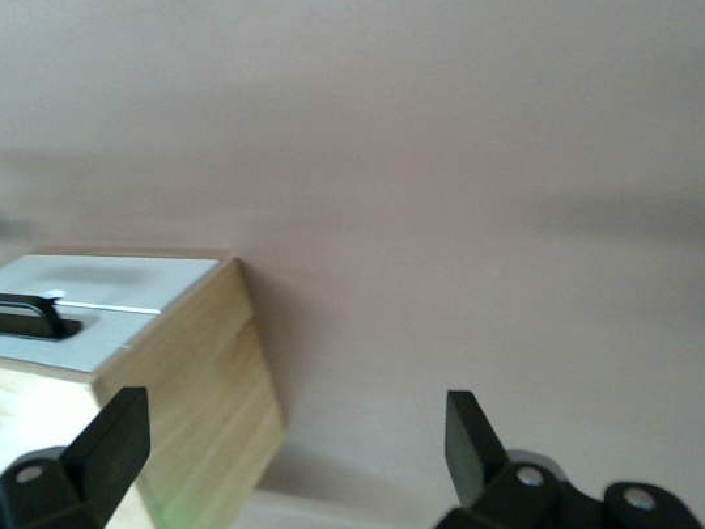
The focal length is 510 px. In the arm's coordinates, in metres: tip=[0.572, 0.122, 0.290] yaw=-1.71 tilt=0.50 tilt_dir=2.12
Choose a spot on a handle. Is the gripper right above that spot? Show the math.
Handle: at (51, 326)
Where the gripper would land: (457, 151)
Offset right in the picture ≈ -0.319 m
Offset up in the picture ≈ -0.151 m
Picture right, in the arm's axes = (cos(yaw), sin(yaw)) = (cos(-1.71), sin(-1.71)) = (-0.139, -0.990)
Picture up, in the arm's axes = (-sin(yaw), cos(yaw)) = (0.990, -0.139)
Move = offset right · picture right + offset up · picture up = -0.319 · (-0.139, -0.990) + (-0.151) · (0.990, -0.139) = (-0.105, 0.337) m
New position = tip + move = (0.572, 0.122) + (-0.105, 0.337) = (0.467, 0.459) m
Length of the move = √((-0.105)² + 0.337²) = 0.353 m
Lined up (within 0.02 m)? 0.353 ≥ 0.02, so no
